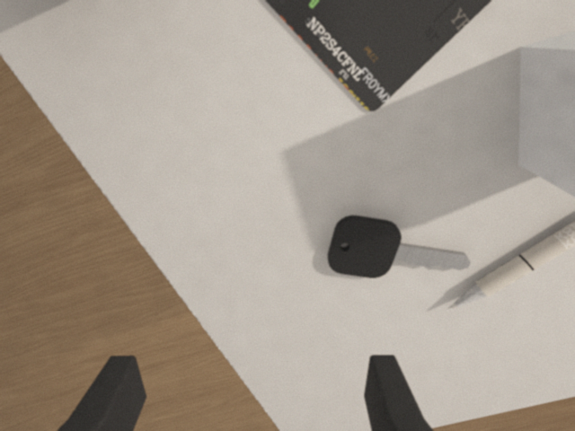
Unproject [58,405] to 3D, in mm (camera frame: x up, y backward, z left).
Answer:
(-768, -1389, 924)

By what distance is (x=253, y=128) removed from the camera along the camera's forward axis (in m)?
0.120

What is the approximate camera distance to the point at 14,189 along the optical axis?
37.00 inches

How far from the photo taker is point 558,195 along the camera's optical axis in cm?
13.1

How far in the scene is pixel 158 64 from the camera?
4.37 inches

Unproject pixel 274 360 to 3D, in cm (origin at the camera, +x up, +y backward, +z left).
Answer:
(-7.4, -17.6, 0.7)

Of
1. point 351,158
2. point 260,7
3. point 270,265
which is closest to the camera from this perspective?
point 260,7

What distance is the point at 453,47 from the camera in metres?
0.108

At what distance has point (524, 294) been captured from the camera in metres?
0.154

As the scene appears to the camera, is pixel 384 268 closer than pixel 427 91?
No

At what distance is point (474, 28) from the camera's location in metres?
0.105

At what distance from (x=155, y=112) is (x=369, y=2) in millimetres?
77

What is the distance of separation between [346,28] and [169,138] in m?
0.069

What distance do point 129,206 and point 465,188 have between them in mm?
130

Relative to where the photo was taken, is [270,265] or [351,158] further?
[270,265]

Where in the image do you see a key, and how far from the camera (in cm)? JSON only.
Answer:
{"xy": [382, 249], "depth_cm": 13.9}

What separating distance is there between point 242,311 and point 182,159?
0.249ft

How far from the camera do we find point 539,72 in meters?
0.102
